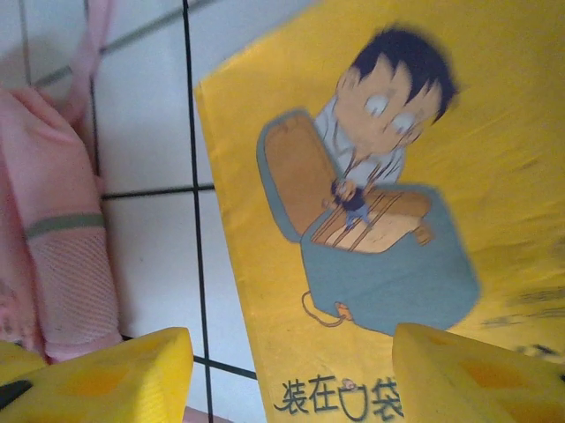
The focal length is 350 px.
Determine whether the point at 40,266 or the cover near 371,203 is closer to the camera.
From the camera's viewpoint, the closer of the point at 40,266 and the cover near 371,203 is the cover near 371,203.

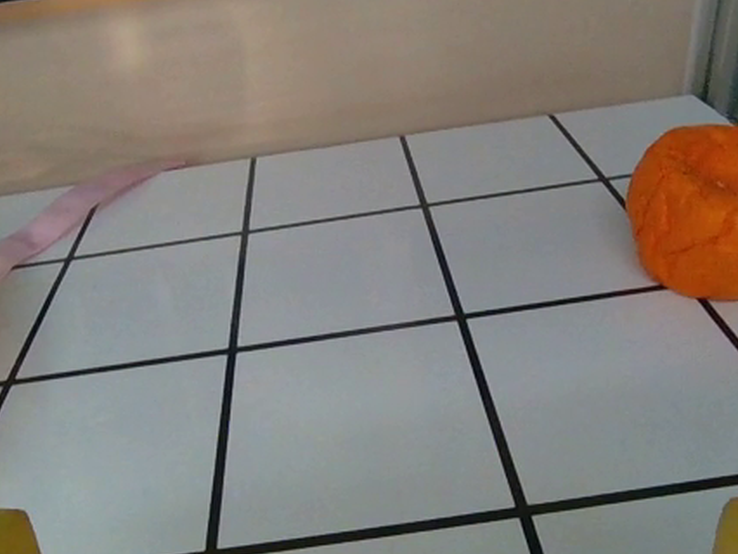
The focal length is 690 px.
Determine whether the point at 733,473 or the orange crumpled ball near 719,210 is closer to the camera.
From the camera's viewpoint, the closer of the point at 733,473 and the orange crumpled ball near 719,210 is the point at 733,473.

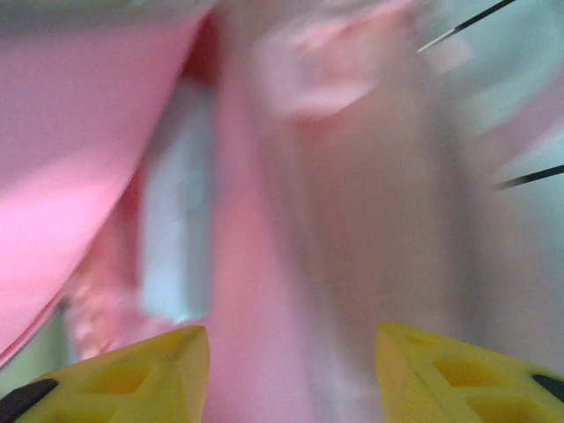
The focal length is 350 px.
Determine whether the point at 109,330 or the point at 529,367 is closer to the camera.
From the camera's viewpoint, the closer of the point at 109,330 and the point at 529,367 is the point at 529,367.

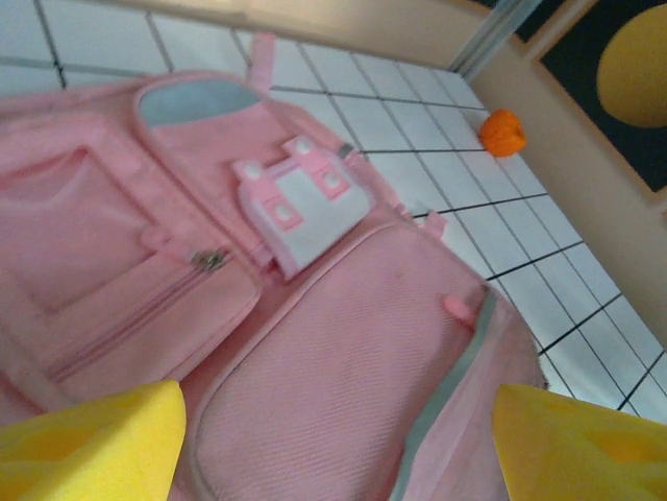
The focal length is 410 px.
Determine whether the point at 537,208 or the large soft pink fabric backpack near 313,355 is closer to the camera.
From the camera's viewpoint, the closer of the point at 537,208 and the large soft pink fabric backpack near 313,355 is the large soft pink fabric backpack near 313,355.

